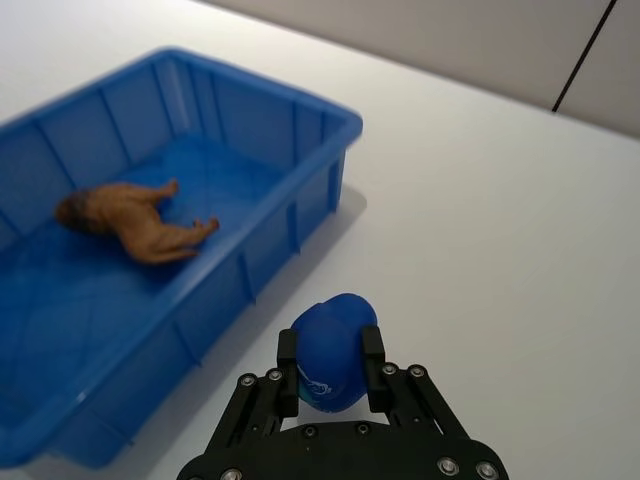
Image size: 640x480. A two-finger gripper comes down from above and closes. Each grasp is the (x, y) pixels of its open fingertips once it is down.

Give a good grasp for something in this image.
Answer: [[121, 275], [189, 224]]

